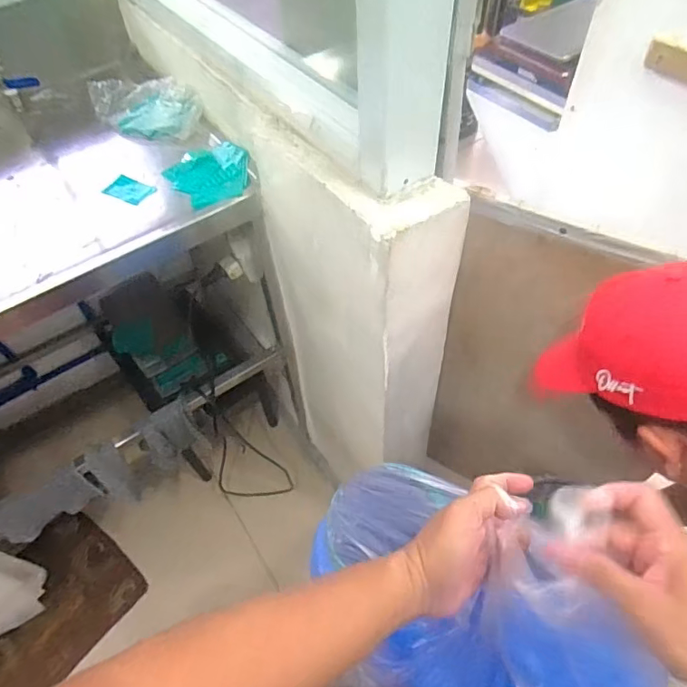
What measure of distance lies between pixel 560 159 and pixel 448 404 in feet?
2.306

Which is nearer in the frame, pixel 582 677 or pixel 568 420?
pixel 582 677

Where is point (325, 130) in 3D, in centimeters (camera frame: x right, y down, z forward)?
(-2.1, -25.5, 60.9)

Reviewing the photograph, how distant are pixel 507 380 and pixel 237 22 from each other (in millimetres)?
777

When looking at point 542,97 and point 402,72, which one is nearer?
point 402,72

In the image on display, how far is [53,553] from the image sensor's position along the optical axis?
4.235 feet

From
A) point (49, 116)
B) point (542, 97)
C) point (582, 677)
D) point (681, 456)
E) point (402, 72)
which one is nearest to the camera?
point (582, 677)

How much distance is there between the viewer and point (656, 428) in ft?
1.631

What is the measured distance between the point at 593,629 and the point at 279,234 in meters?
0.648

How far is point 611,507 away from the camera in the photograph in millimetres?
364

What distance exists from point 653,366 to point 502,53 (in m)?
1.158

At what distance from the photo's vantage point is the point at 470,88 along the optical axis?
1.467 metres

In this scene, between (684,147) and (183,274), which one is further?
(183,274)

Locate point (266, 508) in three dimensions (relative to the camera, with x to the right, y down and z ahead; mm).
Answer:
(-205, 444, 1367)

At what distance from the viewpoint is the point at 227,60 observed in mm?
741

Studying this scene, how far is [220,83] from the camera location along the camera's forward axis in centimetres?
77.6

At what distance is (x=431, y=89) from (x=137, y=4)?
28.51 inches

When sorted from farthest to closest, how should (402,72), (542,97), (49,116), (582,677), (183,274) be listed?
1. (183,274)
2. (542,97)
3. (49,116)
4. (402,72)
5. (582,677)

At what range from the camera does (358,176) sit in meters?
0.596

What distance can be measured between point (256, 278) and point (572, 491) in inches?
28.40

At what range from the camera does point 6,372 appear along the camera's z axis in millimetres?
1366

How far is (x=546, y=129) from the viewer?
1313mm

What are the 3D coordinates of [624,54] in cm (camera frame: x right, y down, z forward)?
(58.8, -60.3, 106.4)
